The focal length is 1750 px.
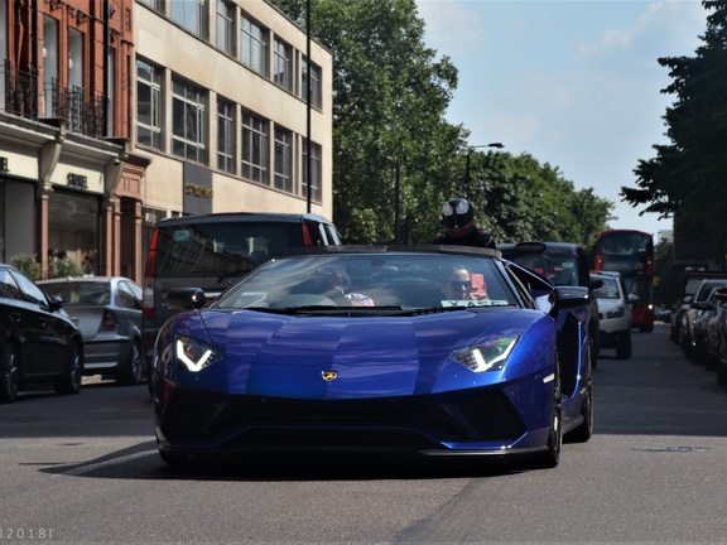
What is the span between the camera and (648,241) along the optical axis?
7546cm

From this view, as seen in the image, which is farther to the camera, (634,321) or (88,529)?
(634,321)

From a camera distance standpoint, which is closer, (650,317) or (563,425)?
(563,425)

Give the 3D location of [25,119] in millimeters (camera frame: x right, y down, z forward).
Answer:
(-7351, -3339, 38172)

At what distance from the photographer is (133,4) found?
159ft

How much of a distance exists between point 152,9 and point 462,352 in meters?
42.8

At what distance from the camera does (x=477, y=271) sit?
34.1ft

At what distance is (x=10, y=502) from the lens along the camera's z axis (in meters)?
8.22

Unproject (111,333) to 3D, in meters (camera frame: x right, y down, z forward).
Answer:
(-3.49, 0.85, 24.32)

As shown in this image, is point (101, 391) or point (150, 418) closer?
point (150, 418)

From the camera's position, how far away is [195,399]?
8.94 meters

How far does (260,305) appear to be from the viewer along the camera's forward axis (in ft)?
32.3

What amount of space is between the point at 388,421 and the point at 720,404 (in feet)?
32.8

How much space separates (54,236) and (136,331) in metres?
18.1

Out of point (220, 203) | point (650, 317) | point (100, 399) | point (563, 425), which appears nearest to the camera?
point (563, 425)

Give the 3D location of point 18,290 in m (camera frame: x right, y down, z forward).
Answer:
(-3.95, 0.21, 20.05)

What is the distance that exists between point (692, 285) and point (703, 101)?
19046 millimetres

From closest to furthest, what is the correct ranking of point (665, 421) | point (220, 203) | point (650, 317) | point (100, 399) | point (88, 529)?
point (88, 529) < point (665, 421) < point (100, 399) < point (220, 203) < point (650, 317)

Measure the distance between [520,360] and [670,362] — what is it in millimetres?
25285

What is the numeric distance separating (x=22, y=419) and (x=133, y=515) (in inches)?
327

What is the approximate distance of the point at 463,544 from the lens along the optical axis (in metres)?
6.82

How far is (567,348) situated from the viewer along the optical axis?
11.6m

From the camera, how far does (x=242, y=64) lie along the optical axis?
203ft
